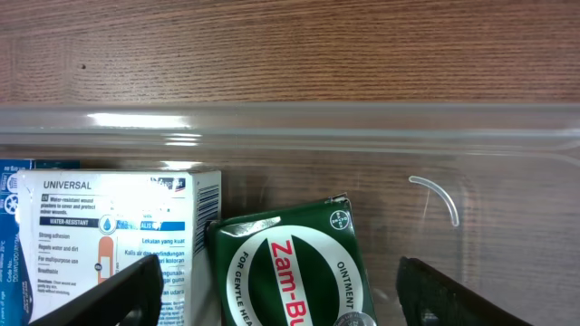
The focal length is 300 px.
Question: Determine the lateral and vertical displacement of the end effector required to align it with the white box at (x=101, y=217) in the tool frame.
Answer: 73 mm left and 3 mm up, then it's aligned.

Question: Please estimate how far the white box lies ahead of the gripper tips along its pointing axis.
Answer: Something like 23 mm.

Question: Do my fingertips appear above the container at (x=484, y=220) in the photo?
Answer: No.

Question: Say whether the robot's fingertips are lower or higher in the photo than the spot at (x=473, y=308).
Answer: The robot's fingertips are higher in the photo.

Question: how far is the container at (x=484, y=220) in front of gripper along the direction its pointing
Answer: Approx. 42 mm.

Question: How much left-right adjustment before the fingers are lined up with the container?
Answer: Roughly 93 mm right for the container.

